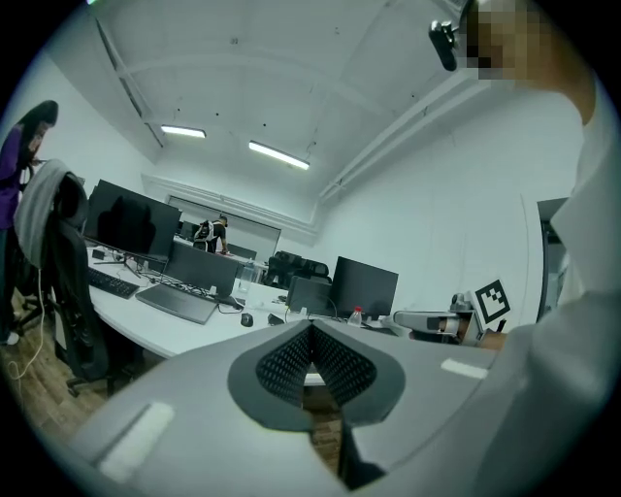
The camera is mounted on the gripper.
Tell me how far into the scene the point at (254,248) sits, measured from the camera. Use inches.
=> 155.6 in
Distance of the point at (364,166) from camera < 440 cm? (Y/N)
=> Y
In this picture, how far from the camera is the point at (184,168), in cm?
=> 301.0 cm
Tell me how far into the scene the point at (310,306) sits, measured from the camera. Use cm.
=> 98.9 cm
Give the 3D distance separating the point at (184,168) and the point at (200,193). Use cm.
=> 101.7 cm
